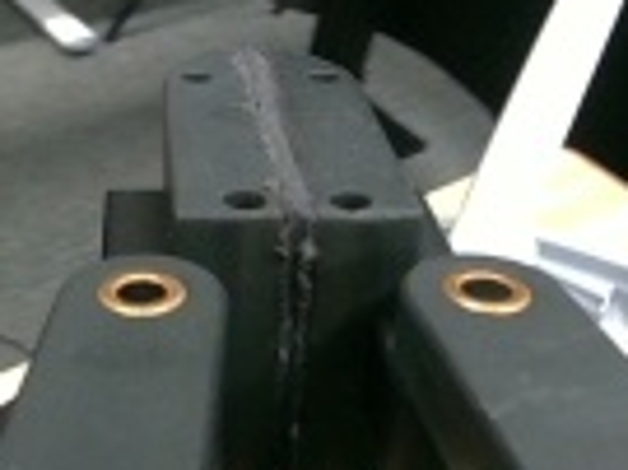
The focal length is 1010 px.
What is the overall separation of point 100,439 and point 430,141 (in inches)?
72.36

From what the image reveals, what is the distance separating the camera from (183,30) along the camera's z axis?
84.58 inches

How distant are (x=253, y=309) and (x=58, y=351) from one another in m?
0.02

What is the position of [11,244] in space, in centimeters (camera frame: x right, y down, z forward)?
(-47.7, 1.5, 155.1)

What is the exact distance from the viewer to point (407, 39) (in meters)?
1.81

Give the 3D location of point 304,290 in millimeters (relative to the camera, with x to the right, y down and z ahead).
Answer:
(-1, 5, 89)

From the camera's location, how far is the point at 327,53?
1.79 meters

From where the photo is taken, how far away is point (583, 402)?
0.07 m

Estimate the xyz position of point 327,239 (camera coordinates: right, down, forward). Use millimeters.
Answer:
(1, 0, 88)

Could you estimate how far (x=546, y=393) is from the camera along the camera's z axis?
0.231 feet

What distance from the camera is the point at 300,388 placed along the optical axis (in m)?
0.09

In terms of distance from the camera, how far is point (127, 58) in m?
2.02

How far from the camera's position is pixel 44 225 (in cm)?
159.8

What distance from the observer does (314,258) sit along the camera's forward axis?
0.09m

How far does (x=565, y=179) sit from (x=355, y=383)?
2.333ft
